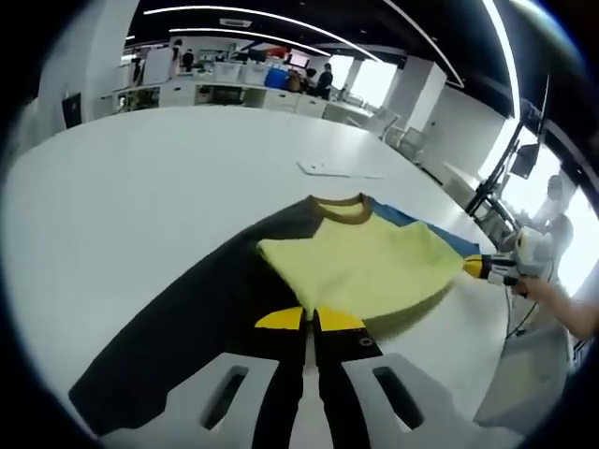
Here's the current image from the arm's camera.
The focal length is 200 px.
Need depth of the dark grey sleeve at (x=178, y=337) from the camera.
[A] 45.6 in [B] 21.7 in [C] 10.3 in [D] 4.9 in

[D]

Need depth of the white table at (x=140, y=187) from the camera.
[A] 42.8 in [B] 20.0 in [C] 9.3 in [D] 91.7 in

[C]

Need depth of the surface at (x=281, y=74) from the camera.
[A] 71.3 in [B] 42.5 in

[A]

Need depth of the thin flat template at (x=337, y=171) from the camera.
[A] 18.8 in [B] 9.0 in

[A]

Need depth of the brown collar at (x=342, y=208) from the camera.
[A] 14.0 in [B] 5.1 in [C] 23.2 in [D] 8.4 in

[A]

